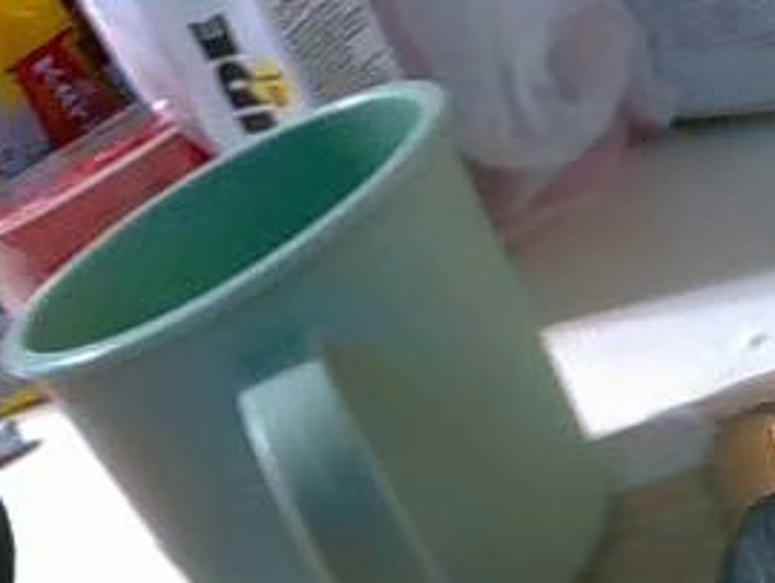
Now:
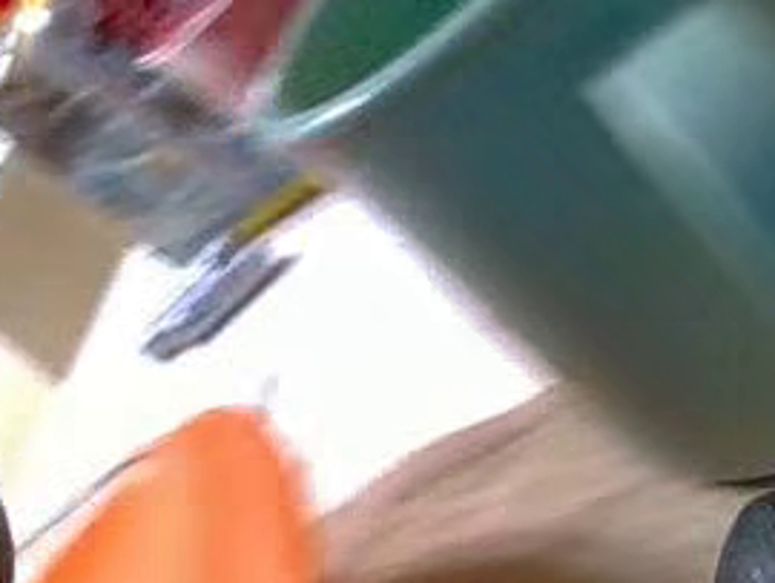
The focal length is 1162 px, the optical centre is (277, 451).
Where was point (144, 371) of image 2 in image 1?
out of view
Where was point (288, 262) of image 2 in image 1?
[34, 445]
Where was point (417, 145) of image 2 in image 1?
[120, 400]
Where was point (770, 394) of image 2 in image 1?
out of view
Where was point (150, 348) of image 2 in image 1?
out of view
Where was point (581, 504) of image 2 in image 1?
out of view
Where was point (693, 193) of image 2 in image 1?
[278, 491]
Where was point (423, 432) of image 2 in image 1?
out of view
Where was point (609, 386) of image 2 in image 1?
out of view
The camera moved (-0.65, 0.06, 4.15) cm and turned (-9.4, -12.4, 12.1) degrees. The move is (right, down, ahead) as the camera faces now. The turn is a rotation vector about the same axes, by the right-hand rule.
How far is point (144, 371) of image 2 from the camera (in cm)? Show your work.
In image 1: out of view, so can't triangulate
Estimated depth: about 46.5 cm
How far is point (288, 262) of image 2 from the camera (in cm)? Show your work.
In image 1: (34, 445)
Lens distortion: small
With the camera's turn undone = (34, 445) rotated by (9.4, 12.4, -12.1) degrees = (270, 280)
Parallax in x = 270 - 288 = -18 px
Pixels from centre = 270 - 277 = -7 px
Depth = (focal length * move right - pixels from centre * move ahead) / parallax = (1162 * (-0.65) - (-7) * 4.15) / (-18) = (-755.3 - (-29.05)) / (-18) = -726.25 / (-18) = 40.3 cm
